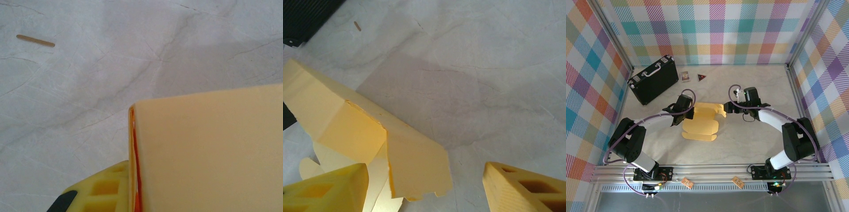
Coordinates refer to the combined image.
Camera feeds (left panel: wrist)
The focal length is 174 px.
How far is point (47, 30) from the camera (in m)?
0.174
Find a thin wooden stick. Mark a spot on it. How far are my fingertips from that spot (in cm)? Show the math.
Where the fingertips would meet: at (140, 172), depth ≈ 9.3 cm
Thin wooden stick: at (35, 40), depth ≈ 17.1 cm
Ahead = object depth - fingertip depth = 17.1 - 9.3 = 7.8 cm
Right of the fingertips ≈ -10.4 cm
Down from the fingertips ≈ -10.1 cm
Distance = sqrt(ahead^2 + right^2 + down^2) = sqrt(7.8^2 + (-10.4)^2 + (-10.1)^2) = 16.5 cm
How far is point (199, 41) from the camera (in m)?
0.173
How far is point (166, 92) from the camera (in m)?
0.161
